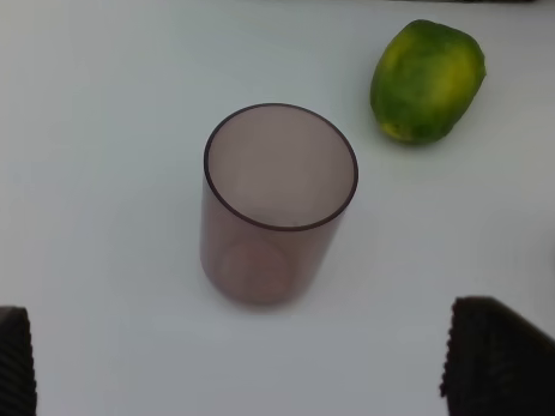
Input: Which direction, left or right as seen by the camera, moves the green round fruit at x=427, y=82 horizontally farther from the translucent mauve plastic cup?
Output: right
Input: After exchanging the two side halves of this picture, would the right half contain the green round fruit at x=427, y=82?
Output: no
